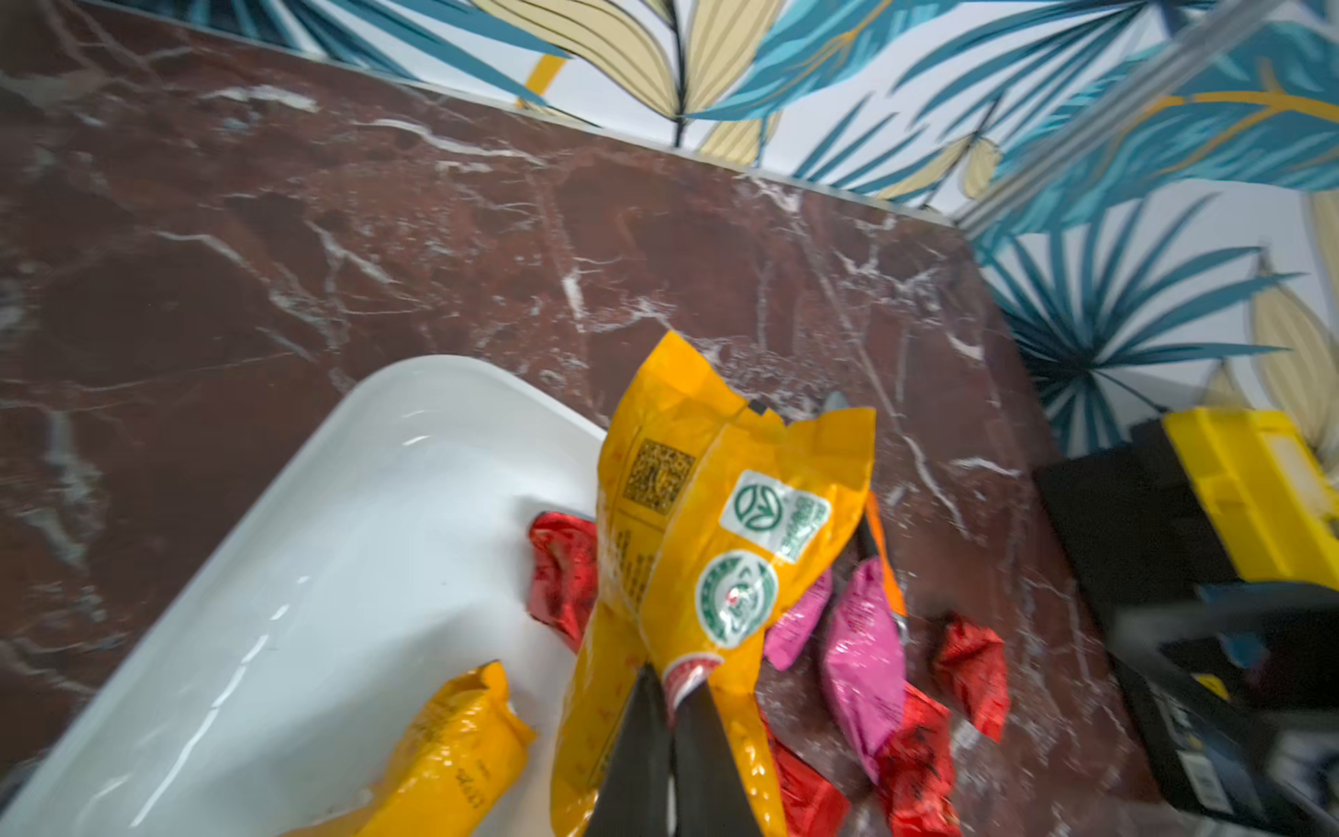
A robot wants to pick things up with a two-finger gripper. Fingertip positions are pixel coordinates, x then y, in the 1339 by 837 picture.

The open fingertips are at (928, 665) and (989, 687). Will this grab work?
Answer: Yes

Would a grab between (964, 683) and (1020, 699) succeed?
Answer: No

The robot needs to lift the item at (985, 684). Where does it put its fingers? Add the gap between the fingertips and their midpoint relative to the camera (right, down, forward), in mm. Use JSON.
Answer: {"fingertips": [[951, 614], [957, 737]], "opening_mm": 87, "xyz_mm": [236, 197, 386]}

